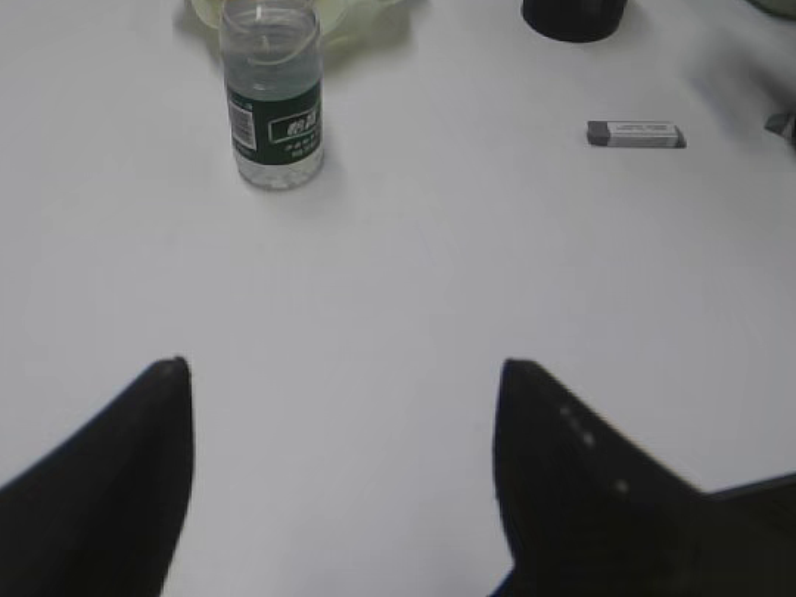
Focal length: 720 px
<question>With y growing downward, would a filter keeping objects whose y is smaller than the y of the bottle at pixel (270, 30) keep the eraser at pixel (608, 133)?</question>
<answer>no</answer>
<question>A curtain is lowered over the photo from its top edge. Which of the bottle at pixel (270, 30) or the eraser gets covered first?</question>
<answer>the bottle</answer>
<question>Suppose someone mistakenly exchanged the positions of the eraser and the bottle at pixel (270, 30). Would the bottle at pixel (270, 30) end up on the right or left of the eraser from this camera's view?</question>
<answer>right</answer>
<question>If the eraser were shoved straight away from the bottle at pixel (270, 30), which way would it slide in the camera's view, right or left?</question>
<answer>right</answer>
